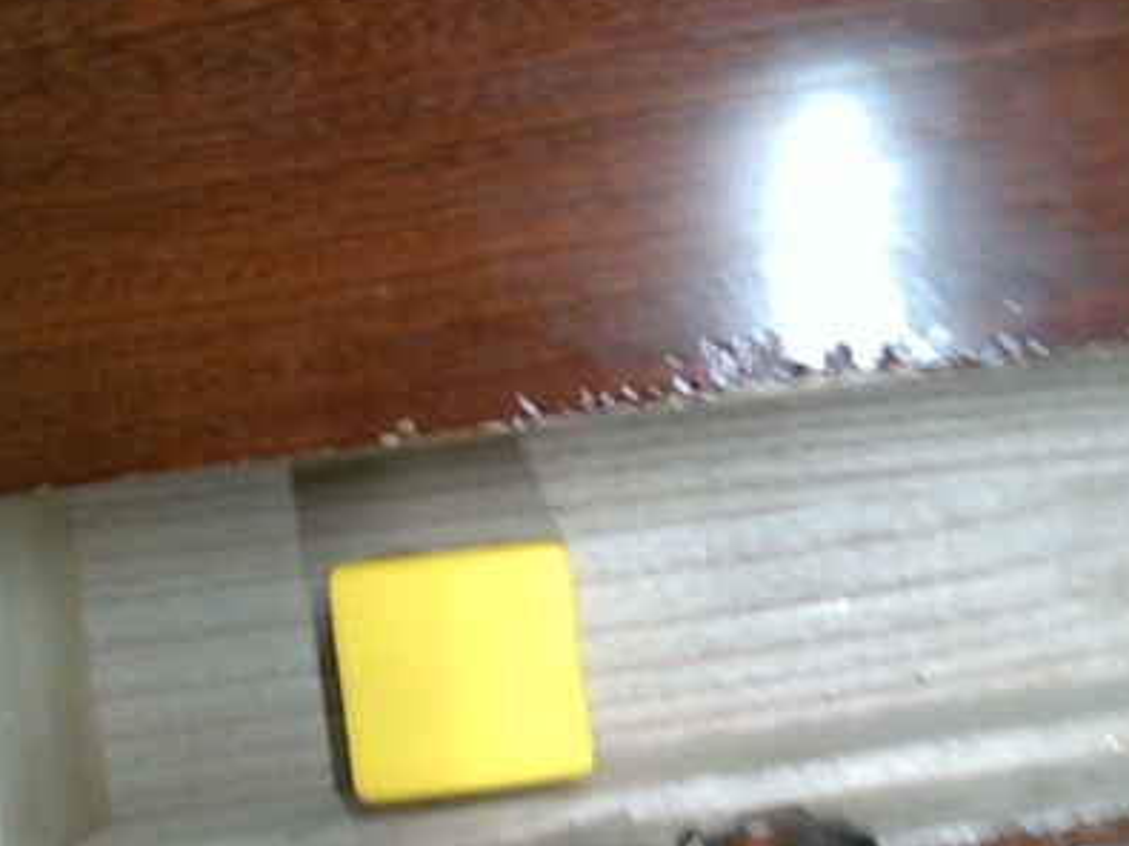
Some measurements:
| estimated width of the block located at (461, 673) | 0.05 m. |
